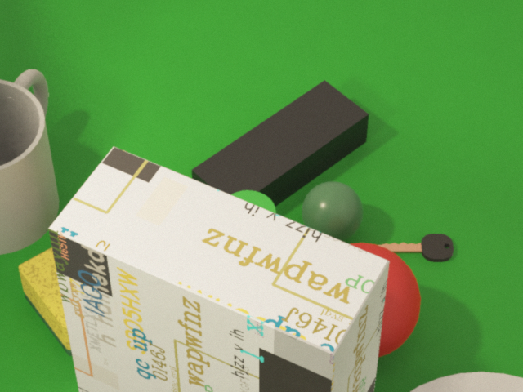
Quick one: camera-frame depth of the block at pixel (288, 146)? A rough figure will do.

Approximately 37 inches.

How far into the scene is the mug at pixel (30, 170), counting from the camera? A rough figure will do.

Approximately 34 inches.

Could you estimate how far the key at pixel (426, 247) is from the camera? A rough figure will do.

Approximately 36 inches.

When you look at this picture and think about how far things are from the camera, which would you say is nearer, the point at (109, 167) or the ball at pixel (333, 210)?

The point at (109, 167).

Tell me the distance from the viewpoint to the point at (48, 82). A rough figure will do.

Approximately 40 inches.

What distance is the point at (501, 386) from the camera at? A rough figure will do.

Approximately 33 inches.

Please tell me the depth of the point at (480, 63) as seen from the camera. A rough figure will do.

Approximately 40 inches.

